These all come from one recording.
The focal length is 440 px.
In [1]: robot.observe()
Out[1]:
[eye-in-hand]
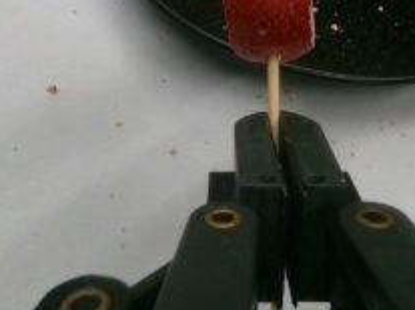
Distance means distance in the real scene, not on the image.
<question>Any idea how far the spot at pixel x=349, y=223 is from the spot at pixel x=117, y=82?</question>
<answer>13.2 centimeters</answer>
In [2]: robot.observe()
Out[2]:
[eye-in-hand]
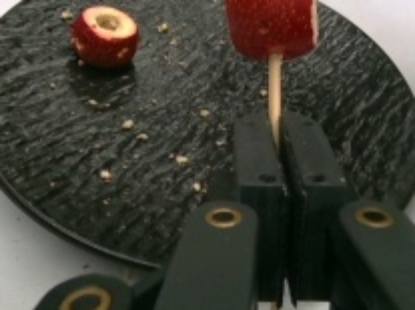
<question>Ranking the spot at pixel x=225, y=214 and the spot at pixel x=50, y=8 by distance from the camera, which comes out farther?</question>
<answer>the spot at pixel x=50, y=8</answer>
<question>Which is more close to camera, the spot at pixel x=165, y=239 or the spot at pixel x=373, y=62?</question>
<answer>the spot at pixel x=165, y=239</answer>
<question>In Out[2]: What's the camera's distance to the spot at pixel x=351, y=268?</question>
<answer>6.6 centimeters</answer>
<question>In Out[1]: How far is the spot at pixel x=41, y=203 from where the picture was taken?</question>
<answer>14.9 centimeters</answer>
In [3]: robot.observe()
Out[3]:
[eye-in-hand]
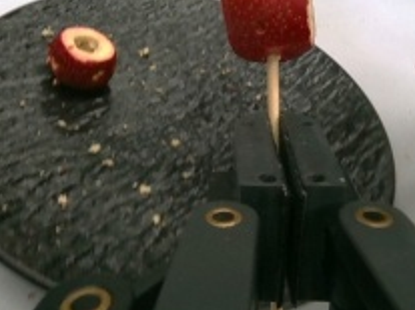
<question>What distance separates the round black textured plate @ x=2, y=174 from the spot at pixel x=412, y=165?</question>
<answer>20.9 centimeters</answer>
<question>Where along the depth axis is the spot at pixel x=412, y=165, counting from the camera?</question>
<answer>24.5 centimeters</answer>
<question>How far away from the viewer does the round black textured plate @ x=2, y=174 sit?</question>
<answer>16.6 centimeters</answer>
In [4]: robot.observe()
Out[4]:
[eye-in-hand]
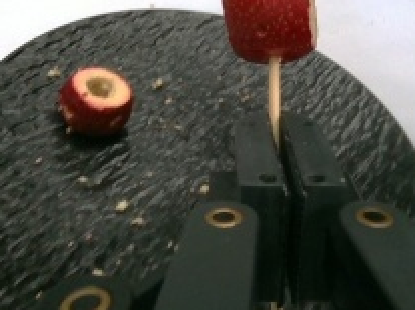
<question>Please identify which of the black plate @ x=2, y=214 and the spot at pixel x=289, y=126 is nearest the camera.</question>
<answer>the spot at pixel x=289, y=126</answer>
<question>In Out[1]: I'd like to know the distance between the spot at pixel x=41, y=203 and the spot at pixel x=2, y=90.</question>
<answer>5.4 centimeters</answer>
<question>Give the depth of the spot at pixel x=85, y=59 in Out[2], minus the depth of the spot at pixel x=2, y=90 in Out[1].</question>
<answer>3.4 centimeters</answer>
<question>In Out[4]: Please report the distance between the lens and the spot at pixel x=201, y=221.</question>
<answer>7.2 centimeters</answer>
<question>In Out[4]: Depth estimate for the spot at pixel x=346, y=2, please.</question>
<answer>35.7 centimeters</answer>
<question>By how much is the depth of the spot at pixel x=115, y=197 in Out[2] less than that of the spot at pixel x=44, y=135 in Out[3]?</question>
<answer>2.6 centimeters</answer>
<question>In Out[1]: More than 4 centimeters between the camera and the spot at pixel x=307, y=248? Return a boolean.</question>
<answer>true</answer>
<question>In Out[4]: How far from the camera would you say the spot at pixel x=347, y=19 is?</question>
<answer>34.0 centimeters</answer>
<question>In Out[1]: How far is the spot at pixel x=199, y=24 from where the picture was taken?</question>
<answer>17.0 centimeters</answer>
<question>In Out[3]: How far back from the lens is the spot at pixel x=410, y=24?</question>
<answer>37.0 centimeters</answer>
